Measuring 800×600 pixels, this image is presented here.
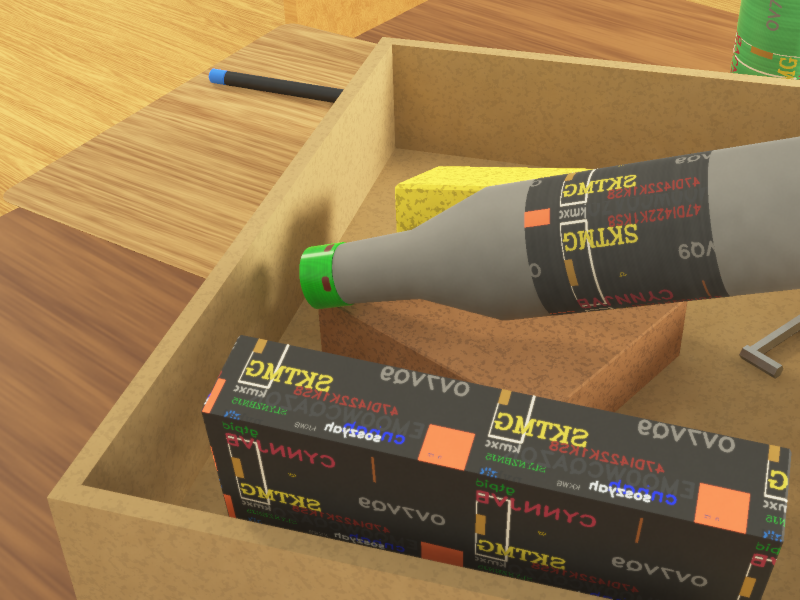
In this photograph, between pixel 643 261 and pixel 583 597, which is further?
pixel 643 261

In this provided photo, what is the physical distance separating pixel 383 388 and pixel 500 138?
1.215 ft

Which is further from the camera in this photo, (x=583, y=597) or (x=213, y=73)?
(x=213, y=73)

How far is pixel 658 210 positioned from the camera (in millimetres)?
462

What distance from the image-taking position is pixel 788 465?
36.7cm

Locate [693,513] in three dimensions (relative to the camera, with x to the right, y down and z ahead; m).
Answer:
(0.089, 0.065, 0.356)

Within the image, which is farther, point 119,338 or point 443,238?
point 119,338

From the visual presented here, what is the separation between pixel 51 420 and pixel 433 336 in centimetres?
18.8

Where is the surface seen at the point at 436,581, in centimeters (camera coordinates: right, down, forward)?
(1.2, 9.2, 38.6)

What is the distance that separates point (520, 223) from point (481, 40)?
0.440 metres

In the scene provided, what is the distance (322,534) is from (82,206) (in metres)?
0.365

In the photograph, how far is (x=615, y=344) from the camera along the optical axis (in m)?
0.536

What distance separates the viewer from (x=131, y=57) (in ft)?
8.110

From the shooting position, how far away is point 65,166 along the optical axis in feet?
2.485

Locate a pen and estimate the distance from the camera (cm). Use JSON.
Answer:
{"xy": [275, 85], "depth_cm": 82.4}

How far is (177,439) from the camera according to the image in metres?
0.501

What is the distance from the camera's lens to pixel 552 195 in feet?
1.597

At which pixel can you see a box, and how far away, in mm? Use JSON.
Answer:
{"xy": [494, 477], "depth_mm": 368}

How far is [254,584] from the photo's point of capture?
0.415m
